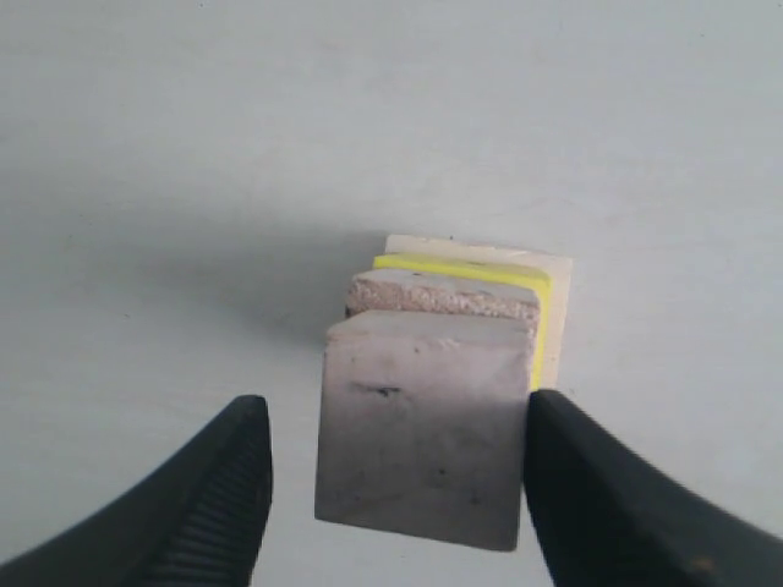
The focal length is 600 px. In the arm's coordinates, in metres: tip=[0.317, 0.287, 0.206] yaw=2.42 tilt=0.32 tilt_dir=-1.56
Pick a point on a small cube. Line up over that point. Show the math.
Small cube: pixel (425, 391)
Where the gripper would land: (397, 439)
Error right in the picture ≈ 0.006 m
Error up in the picture ≈ 0.012 m
Picture right, in the arm's axes = (cos(yaw), sin(yaw)) = (cos(2.42), sin(2.42)) = (-0.751, 0.661)
Picture up, in the arm's axes = (-sin(yaw), cos(yaw)) = (-0.661, -0.751)
Move = error right × picture right + error up × picture up = 0.006 × (-0.751, 0.661) + 0.012 × (-0.661, -0.751) = (-0.012, -0.005) m
Target = tip + move = (0.317, 0.287) + (-0.012, -0.005) = (0.305, 0.282) m
Length of the move = √((-0.012)² + (-0.005)²) = 0.013 m
Already lined up (within 0.02 m)? 0.013 < 0.02, so yes
